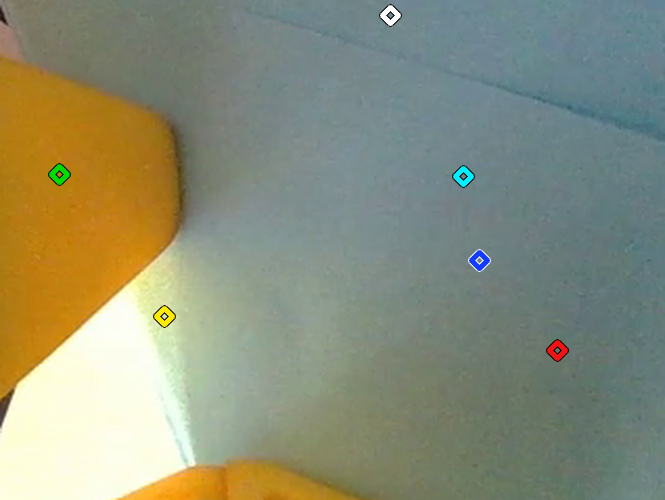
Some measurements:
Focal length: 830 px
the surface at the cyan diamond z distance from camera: 7.9 cm
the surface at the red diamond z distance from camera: 7.7 cm
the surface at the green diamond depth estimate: 7.5 cm
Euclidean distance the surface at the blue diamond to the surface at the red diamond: 1.0 cm
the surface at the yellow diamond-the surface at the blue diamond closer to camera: the surface at the blue diamond
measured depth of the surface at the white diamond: 8.1 cm
